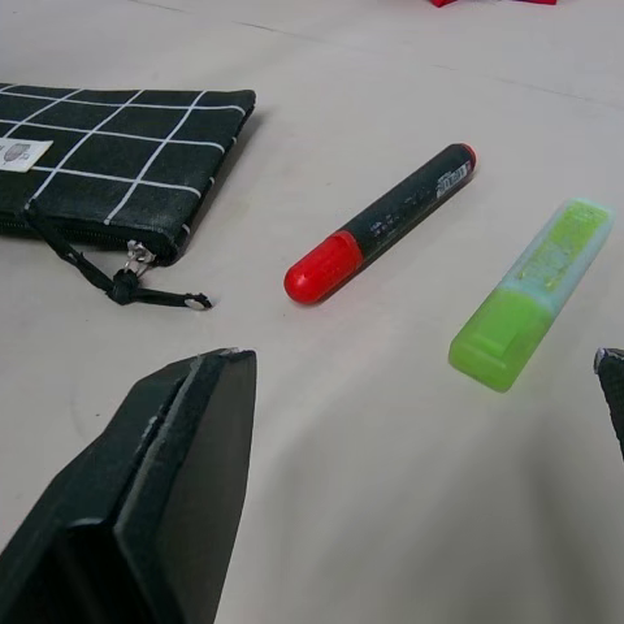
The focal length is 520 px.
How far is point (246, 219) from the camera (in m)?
0.24
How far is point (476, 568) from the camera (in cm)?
13.5
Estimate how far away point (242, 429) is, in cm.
8.9
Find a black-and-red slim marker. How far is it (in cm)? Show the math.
Location: (410, 202)
Edge pixels: (369, 207), (396, 242)
Apparent span = sqrt((396 - 369)^2 + (242 - 207)^2) = 44 px
Actual span: about 1.8 cm
Depth = focal length * actual span / apparent span = 520 * 1.8 / 44 = 21.3 cm
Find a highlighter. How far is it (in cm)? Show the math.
Location: (505, 330)
Edge pixels: (507, 272), (561, 307)
Apparent span = sqrt((561 - 507)^2 + (307 - 272)^2) = 64 px
Actual span: about 2.3 cm
Depth = focal length * actual span / apparent span = 520 * 2.3 / 64 = 18.7 cm
